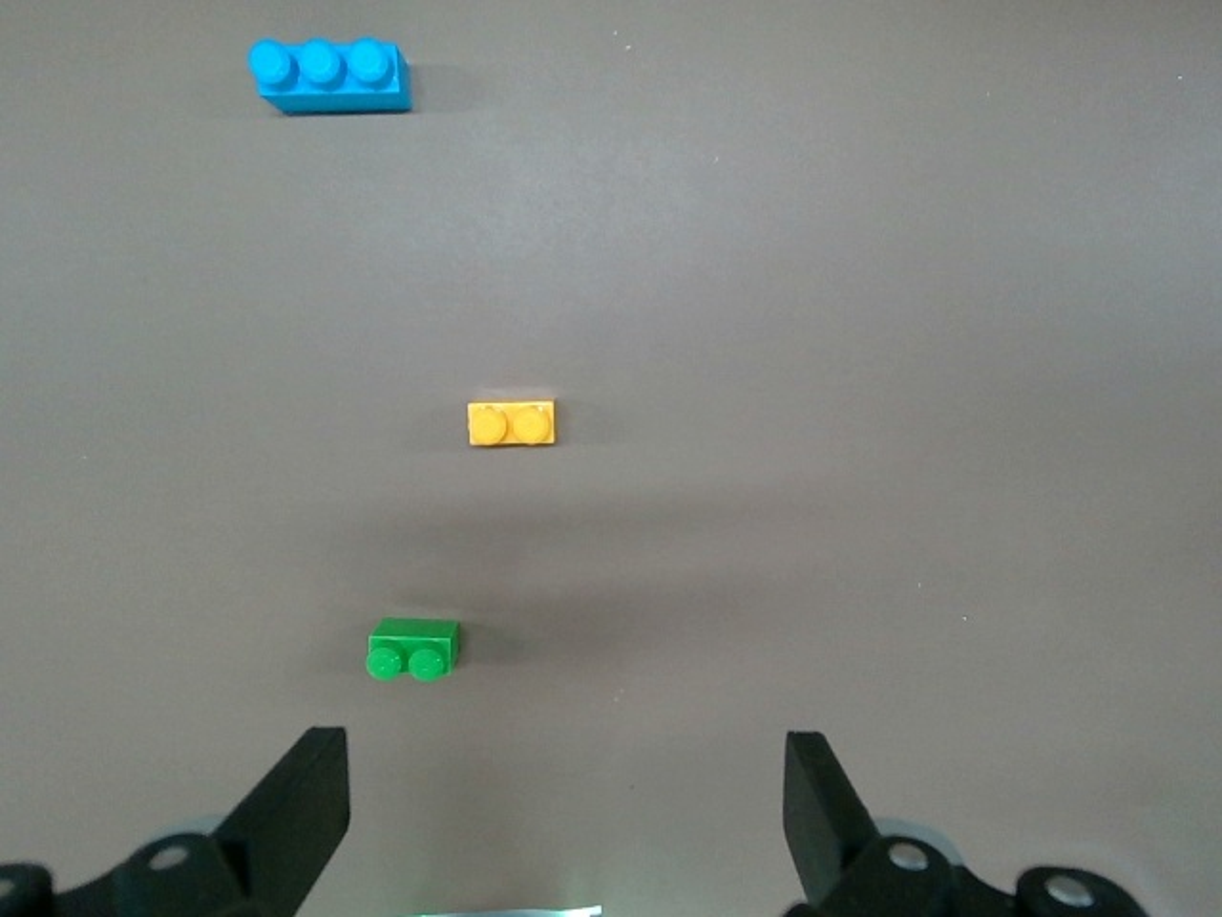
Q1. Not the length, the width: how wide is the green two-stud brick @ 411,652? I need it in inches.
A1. Roughly 1.8 in.

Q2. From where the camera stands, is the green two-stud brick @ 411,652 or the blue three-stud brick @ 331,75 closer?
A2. The blue three-stud brick is nearer the lens.

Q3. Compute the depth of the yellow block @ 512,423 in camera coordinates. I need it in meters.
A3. Around 0.539 m.

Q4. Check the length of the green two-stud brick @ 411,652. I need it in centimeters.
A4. close to 6.6 cm

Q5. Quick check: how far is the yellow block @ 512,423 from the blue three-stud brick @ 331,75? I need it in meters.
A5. Around 0.261 m, point to point.

